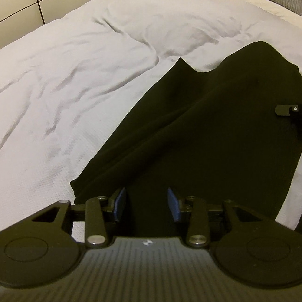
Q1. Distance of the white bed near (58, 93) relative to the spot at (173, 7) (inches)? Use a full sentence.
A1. The white bed near (58, 93) lies at a distance from the spot at (173, 7) of about 19 inches.

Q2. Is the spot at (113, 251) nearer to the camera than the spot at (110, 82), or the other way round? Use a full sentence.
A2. Looking at the spot at (110, 82) and the spot at (113, 251), the camera sits closer to the spot at (113, 251).

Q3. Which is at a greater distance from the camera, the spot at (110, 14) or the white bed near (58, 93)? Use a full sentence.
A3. From the camera's viewpoint, the farther of the spot at (110, 14) and the white bed near (58, 93) is the spot at (110, 14).

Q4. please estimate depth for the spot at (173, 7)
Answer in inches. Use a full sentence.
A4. The spot at (173, 7) has a depth from the camera of 18 inches.

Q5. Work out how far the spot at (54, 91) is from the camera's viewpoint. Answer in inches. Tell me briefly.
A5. The spot at (54, 91) is at a depth of 12 inches.

